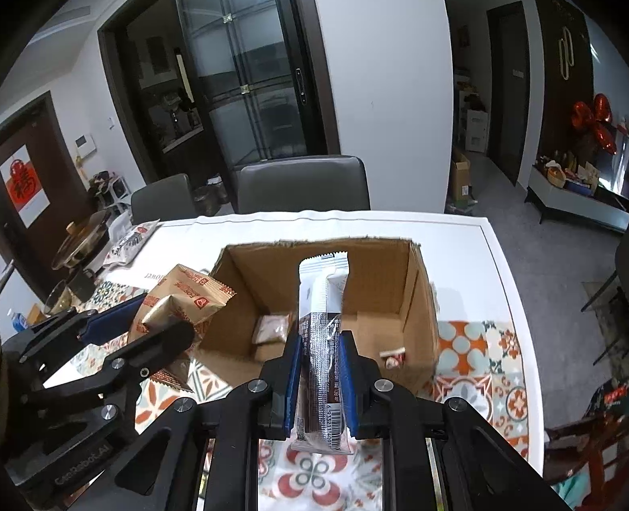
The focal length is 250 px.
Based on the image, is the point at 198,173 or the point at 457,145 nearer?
the point at 198,173

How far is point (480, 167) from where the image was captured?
7.583ft

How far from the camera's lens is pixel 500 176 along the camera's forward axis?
6.951ft

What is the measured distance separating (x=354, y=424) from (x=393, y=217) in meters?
0.541

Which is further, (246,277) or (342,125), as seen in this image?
(342,125)

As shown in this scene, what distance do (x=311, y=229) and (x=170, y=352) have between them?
19.33 inches

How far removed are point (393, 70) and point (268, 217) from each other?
0.948 metres

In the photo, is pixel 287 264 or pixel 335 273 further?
pixel 287 264

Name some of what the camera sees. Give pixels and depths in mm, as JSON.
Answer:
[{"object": "patterned tabletop", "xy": [497, 357], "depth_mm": 272}, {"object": "small sweet", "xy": [394, 357], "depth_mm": 300}, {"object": "pale packet", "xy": [272, 329], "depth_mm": 362}, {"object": "slim bar", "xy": [322, 337], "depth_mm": 110}]

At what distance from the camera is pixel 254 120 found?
4.378 ft

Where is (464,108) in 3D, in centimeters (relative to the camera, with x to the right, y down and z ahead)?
(200.6, -205.3, 246.9)

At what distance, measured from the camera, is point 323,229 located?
56.8cm

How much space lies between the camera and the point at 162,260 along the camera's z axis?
60.5 cm

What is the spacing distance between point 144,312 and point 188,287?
3.1 centimetres

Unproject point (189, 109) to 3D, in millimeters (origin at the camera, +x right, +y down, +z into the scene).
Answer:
(-1658, -1976, 2578)

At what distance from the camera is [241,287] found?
0.340m

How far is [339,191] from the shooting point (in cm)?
62.3

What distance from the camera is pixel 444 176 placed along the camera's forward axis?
3.919 feet
